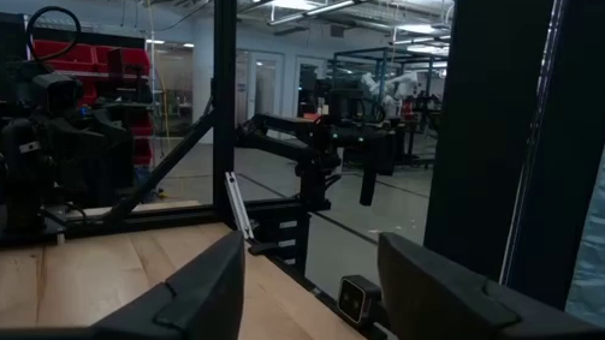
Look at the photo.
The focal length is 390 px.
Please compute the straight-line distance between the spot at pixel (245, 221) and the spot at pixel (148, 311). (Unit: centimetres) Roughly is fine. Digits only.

74

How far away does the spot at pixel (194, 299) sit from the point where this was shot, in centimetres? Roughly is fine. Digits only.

6

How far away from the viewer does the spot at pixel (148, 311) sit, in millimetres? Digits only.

60

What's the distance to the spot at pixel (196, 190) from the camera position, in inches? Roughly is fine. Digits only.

184

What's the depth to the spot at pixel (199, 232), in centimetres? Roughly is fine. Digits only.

77

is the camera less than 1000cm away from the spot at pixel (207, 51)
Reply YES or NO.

YES.

